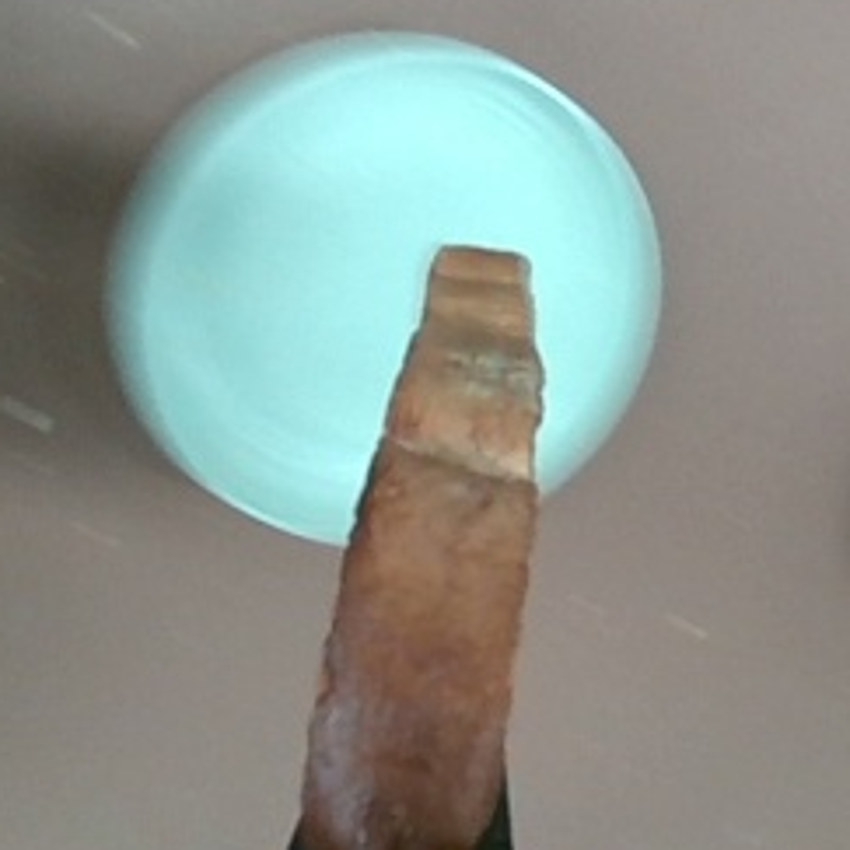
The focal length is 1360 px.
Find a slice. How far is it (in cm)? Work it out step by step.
Position in the image: (435, 564)
Edges: (323, 672), (507, 696)
Apparent size = √((507 - 323)² + (696 - 672)²) = 186 px
Physical size ≈ 1.8 cm
Distance from the camera = focal length · physical size / apparent size = 1360 · 1.8 / 186 = 13.2 cm
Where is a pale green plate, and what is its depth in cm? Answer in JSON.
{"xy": [281, 288], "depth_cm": 50.5}
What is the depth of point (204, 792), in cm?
57.9
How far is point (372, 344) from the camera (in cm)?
52.5
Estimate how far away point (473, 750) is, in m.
0.126
